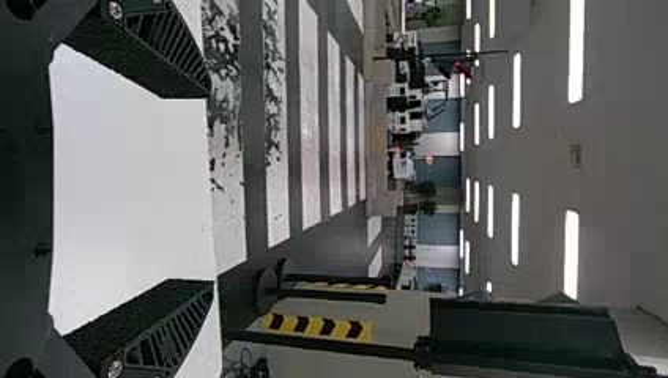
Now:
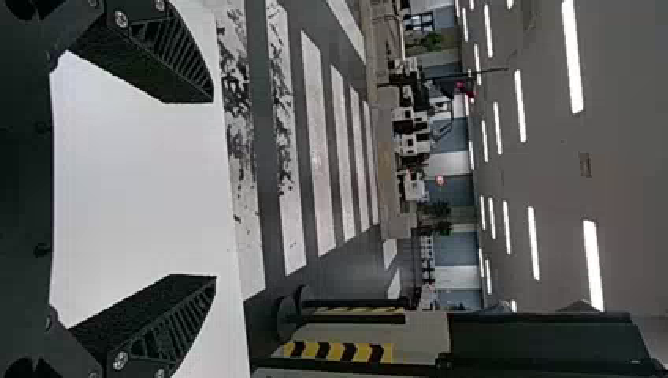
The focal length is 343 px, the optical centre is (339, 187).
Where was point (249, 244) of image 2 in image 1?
[232, 215]
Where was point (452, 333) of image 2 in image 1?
[433, 316]
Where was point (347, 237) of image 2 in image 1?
[333, 211]
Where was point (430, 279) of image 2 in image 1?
[411, 256]
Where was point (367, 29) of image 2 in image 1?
out of view
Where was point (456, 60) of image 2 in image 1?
[455, 38]
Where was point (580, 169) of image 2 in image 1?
[570, 159]
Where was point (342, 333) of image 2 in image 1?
[322, 308]
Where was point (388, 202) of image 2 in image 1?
[376, 179]
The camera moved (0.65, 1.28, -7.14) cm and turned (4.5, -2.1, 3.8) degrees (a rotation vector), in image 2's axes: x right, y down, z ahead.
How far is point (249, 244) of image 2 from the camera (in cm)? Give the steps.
In image 1: (232, 215)
Lens distortion: small
Without the rotation = (232, 215) rotated by (-4.5, 2.1, -3.8) degrees = (248, 249)
Disparity in y = 249 − 244 = 5 px, too small to triangulate
Depth by eye ≈ 216.5 cm
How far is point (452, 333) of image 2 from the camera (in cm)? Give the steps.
In image 1: (433, 316)
Lens distortion: small
Without the rotation = (433, 316) rotated by (-4.5, 2.1, -3.8) degrees = (460, 342)
Disparity in y = 342 − 333 = 9 px, too small to triangulate
Depth by eye ≈ 150.8 cm
